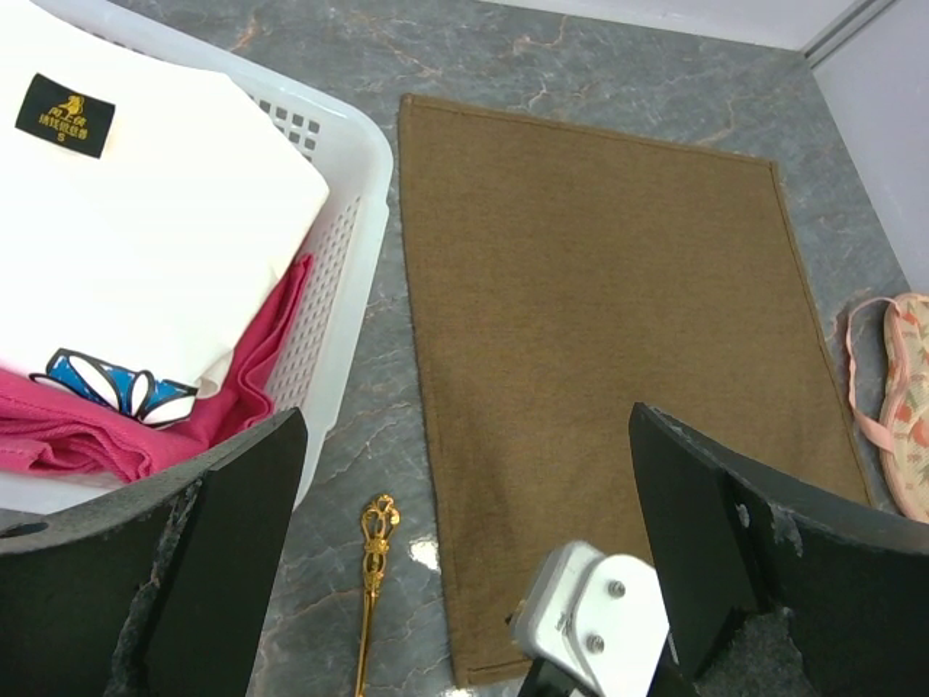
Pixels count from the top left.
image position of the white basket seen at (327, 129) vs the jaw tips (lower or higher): higher
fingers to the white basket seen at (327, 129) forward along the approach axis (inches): 10.2
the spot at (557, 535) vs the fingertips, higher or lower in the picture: lower
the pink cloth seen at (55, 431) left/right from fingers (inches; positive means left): +7.5
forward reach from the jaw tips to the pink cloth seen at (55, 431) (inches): 2.2
